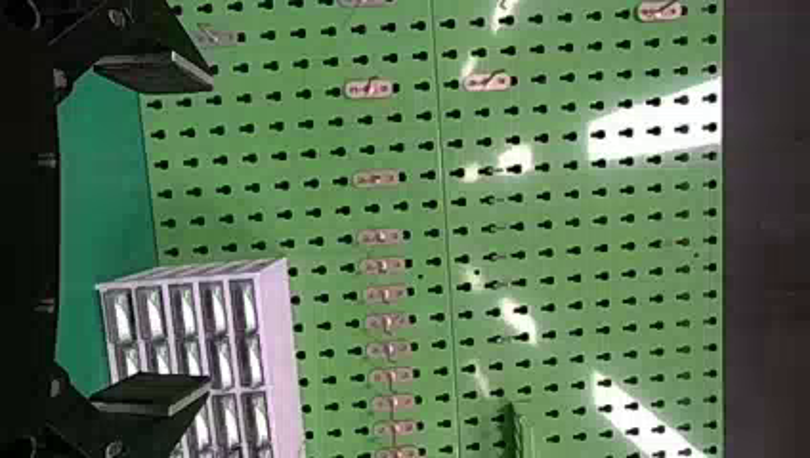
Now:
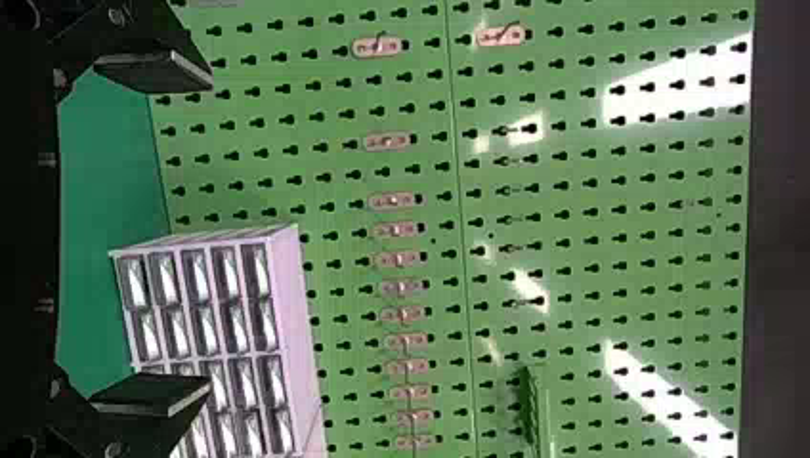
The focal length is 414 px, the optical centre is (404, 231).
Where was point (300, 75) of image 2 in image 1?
[294, 113]
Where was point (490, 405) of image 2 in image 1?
[474, 443]
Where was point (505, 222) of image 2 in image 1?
[490, 259]
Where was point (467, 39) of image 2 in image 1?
[455, 83]
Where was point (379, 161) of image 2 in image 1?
[368, 197]
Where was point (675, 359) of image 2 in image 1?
[658, 397]
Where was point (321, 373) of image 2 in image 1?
[306, 408]
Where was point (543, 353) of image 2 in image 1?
[528, 390]
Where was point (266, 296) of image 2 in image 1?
[253, 332]
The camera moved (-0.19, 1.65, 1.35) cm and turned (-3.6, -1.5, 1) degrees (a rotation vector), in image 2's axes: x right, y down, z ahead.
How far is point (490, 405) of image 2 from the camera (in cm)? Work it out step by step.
In image 1: (474, 443)
Lens distortion: small
With the camera's turn undone = (474, 443) rotated by (3.6, 1.5, -1) degrees = (486, 411)
Shift in y = 411 - 405 = 6 px, too small to triangulate
Depth by eye: about 75.7 cm
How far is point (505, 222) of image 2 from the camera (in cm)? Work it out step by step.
In image 1: (490, 259)
Lens distortion: small
With the camera's turn undone = (490, 259) rotated by (3.6, 1.5, -1) degrees = (501, 231)
Shift in y = 231 - 222 = 9 px, too small to triangulate
Depth by eye: about 72.4 cm
